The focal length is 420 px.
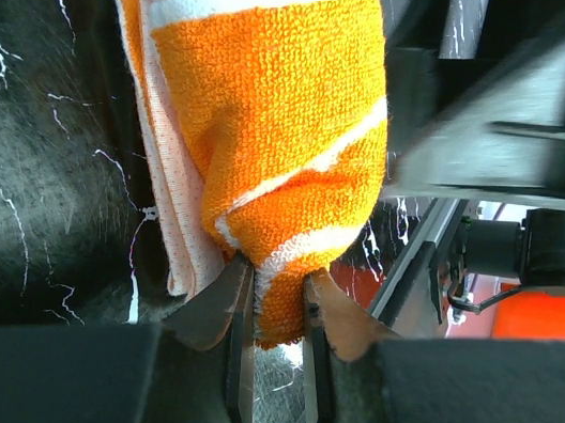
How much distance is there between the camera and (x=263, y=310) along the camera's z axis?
0.122 metres

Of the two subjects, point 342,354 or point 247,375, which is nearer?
point 342,354

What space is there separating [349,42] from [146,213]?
3.31 inches

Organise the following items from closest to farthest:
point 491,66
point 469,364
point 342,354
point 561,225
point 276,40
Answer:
point 469,364 < point 342,354 < point 276,40 < point 491,66 < point 561,225

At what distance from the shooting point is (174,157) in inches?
4.84

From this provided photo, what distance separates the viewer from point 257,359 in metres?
0.194

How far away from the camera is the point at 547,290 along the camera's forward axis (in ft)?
1.315

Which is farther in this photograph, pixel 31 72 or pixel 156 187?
pixel 156 187

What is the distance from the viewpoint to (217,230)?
0.122 meters

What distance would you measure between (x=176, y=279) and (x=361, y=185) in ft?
0.225

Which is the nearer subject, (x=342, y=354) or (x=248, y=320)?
(x=342, y=354)

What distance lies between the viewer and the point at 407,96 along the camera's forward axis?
214mm

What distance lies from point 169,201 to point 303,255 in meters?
0.046

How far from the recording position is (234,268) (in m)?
0.121

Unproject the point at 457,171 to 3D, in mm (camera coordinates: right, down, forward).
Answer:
(58, -13, 137)

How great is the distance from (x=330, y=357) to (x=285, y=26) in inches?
2.98

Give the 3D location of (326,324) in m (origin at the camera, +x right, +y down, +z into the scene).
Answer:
(0.009, 0.023, 0.084)

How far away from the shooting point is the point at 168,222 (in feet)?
0.438

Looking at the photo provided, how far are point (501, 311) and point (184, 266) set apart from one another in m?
0.769

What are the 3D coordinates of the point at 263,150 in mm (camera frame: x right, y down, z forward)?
(-5, -16, 109)

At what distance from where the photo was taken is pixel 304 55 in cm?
10.3

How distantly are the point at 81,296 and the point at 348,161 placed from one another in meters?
0.088

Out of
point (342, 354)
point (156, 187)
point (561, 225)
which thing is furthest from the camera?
point (561, 225)
